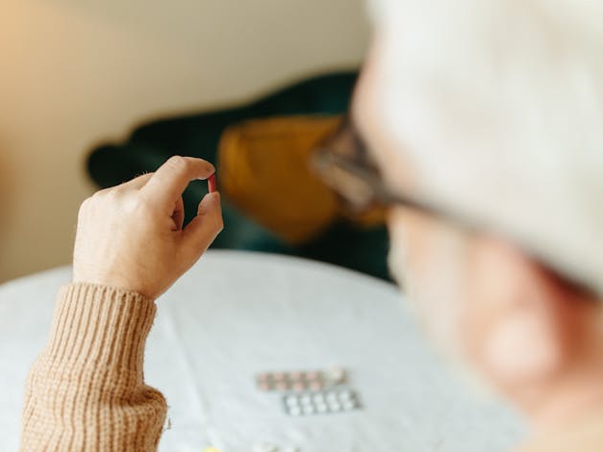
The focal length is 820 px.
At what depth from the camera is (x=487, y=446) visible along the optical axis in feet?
3.90

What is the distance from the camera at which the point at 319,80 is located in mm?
2735

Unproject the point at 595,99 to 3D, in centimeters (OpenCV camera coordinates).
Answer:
(18, -8, 49)

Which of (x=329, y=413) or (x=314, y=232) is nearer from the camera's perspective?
(x=329, y=413)

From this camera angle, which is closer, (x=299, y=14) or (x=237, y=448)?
(x=237, y=448)

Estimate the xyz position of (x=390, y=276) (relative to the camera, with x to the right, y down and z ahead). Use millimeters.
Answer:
(260, 147, 2372)

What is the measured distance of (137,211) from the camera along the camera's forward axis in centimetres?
91

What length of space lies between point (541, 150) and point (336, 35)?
2.45 m

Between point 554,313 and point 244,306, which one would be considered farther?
point 244,306

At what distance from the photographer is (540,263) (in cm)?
52

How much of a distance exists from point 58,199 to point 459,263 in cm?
215

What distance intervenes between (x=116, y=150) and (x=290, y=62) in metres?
0.75

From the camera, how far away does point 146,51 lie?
98.8 inches

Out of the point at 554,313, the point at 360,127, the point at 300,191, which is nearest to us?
the point at 554,313

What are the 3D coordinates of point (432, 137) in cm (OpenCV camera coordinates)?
(8, -6, 53)

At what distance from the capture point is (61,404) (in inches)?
33.0

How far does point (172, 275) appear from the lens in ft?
3.01

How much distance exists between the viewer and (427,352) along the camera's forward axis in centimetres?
142

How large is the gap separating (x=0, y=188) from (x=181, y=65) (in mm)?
670

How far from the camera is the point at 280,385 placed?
50.4 inches

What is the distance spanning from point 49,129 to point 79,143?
0.32ft

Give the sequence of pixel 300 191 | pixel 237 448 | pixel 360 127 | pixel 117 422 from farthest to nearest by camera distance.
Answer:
pixel 300 191 > pixel 237 448 > pixel 117 422 > pixel 360 127

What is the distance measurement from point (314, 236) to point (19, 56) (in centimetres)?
102
